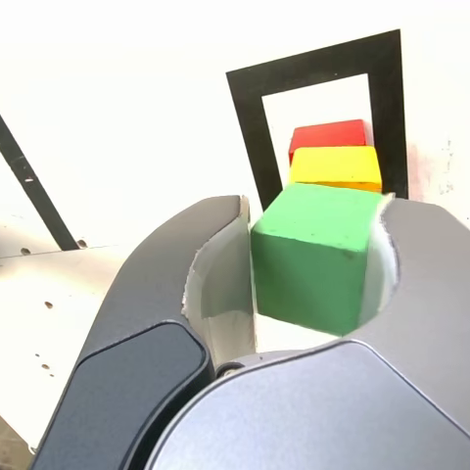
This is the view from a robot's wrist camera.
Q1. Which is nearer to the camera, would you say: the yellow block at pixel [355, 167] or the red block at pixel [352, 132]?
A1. the yellow block

